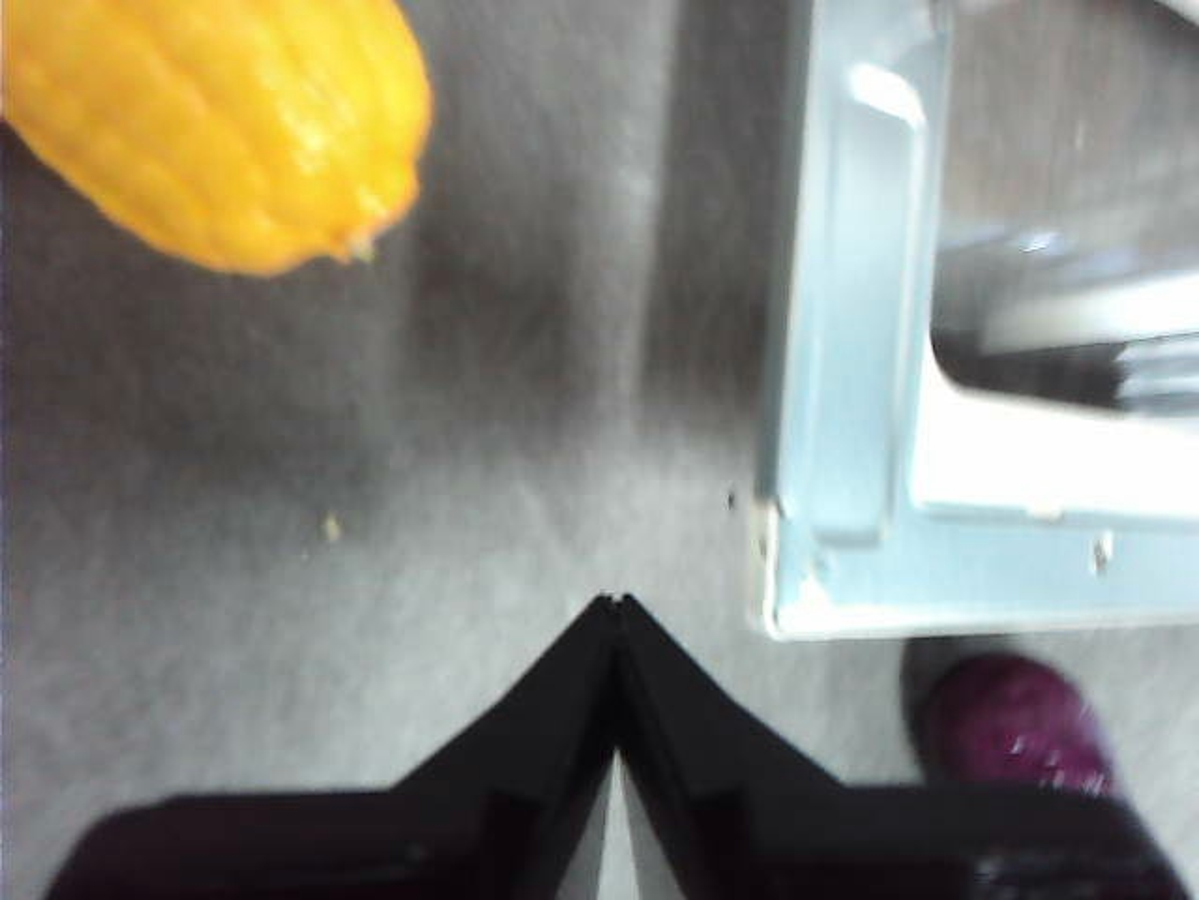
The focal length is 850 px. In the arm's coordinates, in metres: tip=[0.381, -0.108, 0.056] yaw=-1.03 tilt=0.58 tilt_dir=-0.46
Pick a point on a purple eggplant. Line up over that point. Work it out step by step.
Purple eggplant: pixel (1021, 722)
Where the gripper would land: (497, 591)
Error right in the image ≈ 0.114 m
Error up in the image ≈ -0.038 m
Image right, in the arm's axes = (cos(yaw), sin(yaw)) = (cos(-1.03), sin(-1.03)) = (0.515, -0.857)
Image up, in the arm's axes = (-sin(yaw), cos(yaw)) = (0.857, 0.515)
Move = error right × image right + error up × image up = 0.114 × (0.515, -0.857) + (-0.038) × (0.857, 0.515) = (0.026, -0.117) m
New position = tip + move = (0.381, -0.108) + (0.026, -0.117) = (0.407, -0.225) m
Length of the move = √(0.026² + (-0.117)²) = 0.120 m
Lined up before moving (within 0.02 m)? 0.120 ≥ 0.02, so no
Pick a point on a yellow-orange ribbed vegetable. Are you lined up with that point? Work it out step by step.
Yellow-orange ribbed vegetable: pixel (225, 124)
Where the gripper would land: (497, 591)
Error right in the image ≈ -0.049 m
Error up in the image ≈ 0.070 m
Image right, in the arm's axes = (cos(yaw), sin(yaw)) = (cos(-1.03), sin(-1.03)) = (0.515, -0.857)
Image up, in the arm's axes = (-sin(yaw), cos(yaw)) = (0.857, 0.515)
Move = error right × image right + error up × image up = -0.049 × (0.515, -0.857) + 0.070 × (0.857, 0.515) = (0.035, 0.078) m
New position = tip + move = (0.381, -0.108) + (0.035, 0.078) = (0.416, -0.030) m
Length of the move = √(0.035² + 0.078²) = 0.085 m
Lined up (within 0.02 m)? 0.085 ≥ 0.02, so no
